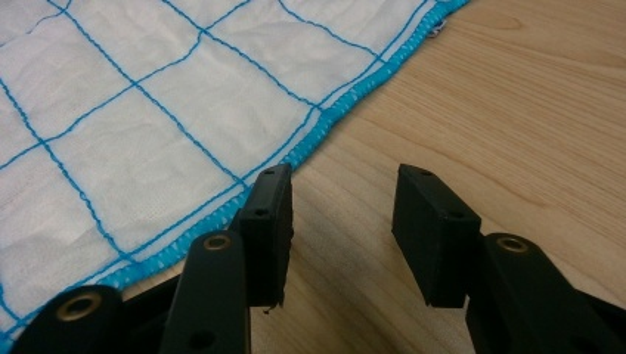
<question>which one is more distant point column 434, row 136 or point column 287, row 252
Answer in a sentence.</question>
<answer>In this photo, of point column 434, row 136 and point column 287, row 252, the more distant one is point column 434, row 136.</answer>
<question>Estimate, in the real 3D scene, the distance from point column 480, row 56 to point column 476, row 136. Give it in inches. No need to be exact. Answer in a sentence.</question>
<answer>The distance of point column 480, row 56 from point column 476, row 136 is about 2 in.</answer>
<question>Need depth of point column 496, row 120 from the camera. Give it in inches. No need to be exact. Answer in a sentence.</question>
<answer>Measured from the camera, point column 496, row 120 is 5 in away.</answer>
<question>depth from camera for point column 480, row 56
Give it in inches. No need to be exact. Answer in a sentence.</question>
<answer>From the look of it, point column 480, row 56 is 6 in from the camera.</answer>
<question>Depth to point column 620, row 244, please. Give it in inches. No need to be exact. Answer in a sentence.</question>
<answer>From the viewpoint of this photo, point column 620, row 244 is 4 in away.</answer>
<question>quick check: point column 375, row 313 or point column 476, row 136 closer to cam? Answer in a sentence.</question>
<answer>Comparing point column 375, row 313 with point column 476, row 136, the nearer to the camera is point column 375, row 313.</answer>
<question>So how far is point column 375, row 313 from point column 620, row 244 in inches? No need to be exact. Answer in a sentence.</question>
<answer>The distance of point column 375, row 313 from point column 620, row 244 is about 3 in.</answer>
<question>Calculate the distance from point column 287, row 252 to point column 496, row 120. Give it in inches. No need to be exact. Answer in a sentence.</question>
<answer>Measured point to point, point column 287, row 252 and point column 496, row 120 are 4 in apart.</answer>
